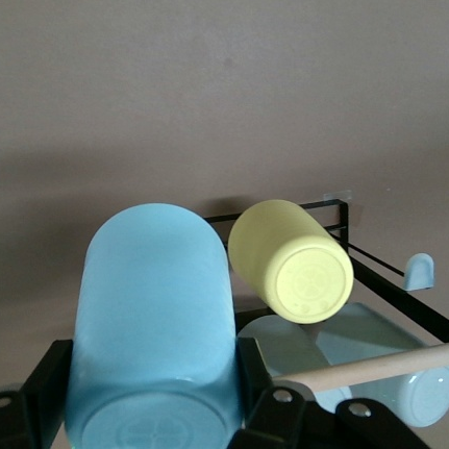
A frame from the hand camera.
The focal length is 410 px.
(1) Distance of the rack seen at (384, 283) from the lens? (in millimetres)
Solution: 324 millimetres
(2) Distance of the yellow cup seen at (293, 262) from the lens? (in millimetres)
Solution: 251 millimetres
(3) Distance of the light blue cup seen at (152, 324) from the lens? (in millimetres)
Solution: 129 millimetres
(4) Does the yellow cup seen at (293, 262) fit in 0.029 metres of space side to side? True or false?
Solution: False
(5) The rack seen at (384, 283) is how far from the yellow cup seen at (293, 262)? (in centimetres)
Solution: 12.3 centimetres
